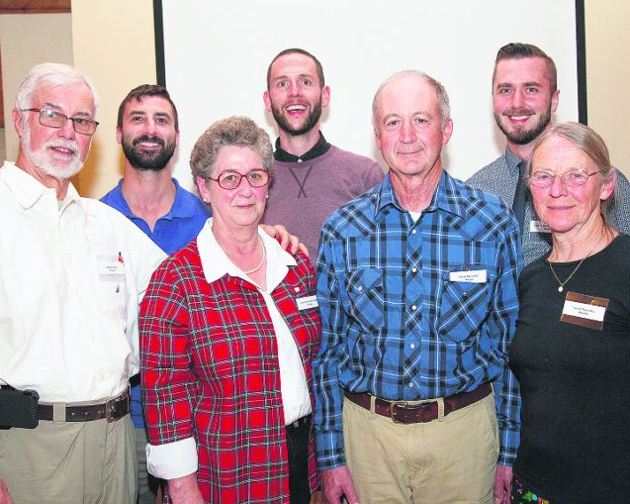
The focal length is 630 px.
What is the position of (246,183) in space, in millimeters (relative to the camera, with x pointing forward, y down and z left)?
(2151, -235, 235)

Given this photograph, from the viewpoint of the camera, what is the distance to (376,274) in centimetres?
216

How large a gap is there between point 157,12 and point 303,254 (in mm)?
2186

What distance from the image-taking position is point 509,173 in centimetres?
281

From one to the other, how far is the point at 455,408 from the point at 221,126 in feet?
4.10

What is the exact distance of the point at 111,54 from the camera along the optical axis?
3806 mm

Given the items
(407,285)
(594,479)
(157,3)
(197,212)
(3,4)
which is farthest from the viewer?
(3,4)

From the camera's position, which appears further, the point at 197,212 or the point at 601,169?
the point at 197,212

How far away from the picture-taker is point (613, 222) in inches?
98.2

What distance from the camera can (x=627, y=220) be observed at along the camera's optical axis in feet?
8.30

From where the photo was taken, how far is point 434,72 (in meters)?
3.84

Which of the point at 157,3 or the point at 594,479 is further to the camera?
the point at 157,3

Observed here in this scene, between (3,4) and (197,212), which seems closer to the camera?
(197,212)

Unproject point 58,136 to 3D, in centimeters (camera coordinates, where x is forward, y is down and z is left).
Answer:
(221, -41, 90)

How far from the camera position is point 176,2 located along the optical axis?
3.80m

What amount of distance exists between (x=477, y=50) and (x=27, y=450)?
3238 millimetres

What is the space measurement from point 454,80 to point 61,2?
3.72 m

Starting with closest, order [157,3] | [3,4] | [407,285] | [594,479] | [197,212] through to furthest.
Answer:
1. [594,479]
2. [407,285]
3. [197,212]
4. [157,3]
5. [3,4]

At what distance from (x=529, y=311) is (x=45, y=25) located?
5.11 metres

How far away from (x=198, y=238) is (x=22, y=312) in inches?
24.1

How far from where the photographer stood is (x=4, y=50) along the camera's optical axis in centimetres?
546

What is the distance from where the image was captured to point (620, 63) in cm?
387

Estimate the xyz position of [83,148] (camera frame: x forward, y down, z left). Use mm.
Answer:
(2293, -381, 849)
